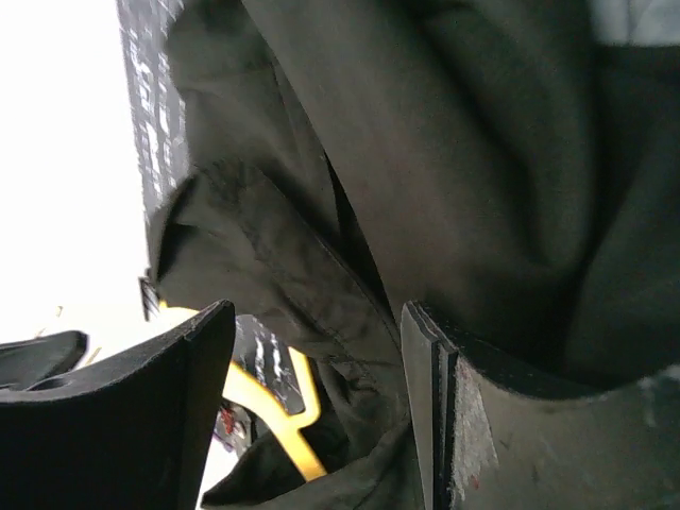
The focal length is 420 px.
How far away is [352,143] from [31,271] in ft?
2.265

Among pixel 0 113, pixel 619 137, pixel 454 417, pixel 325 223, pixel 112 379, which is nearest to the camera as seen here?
pixel 112 379

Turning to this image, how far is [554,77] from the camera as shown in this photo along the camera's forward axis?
112 mm

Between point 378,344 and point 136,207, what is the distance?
0.625 metres

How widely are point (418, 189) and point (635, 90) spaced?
63 mm

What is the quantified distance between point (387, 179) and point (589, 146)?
0.059m

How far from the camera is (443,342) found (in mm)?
101

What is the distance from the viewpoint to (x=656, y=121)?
107mm

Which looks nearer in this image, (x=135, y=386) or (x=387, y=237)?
(x=135, y=386)

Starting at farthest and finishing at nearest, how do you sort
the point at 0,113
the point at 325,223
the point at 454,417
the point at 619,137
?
the point at 0,113
the point at 325,223
the point at 619,137
the point at 454,417

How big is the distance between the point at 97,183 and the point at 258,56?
0.560 m

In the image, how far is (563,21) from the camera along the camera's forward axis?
111 mm

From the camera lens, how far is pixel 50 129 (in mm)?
588

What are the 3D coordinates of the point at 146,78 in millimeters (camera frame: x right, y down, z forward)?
(-250, -232, 532)

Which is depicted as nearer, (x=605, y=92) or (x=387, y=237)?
(x=605, y=92)

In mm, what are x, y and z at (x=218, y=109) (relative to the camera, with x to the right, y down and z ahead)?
(-66, -81, 226)

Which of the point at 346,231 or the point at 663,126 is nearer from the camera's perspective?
the point at 663,126

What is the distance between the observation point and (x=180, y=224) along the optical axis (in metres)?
0.222

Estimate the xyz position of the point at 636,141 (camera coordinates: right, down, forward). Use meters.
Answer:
(0.079, -0.031, 0.110)

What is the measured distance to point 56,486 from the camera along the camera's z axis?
5.7cm

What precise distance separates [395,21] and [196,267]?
0.155 meters

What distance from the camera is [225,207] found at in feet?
0.674

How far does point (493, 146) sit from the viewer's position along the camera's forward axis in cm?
12.0
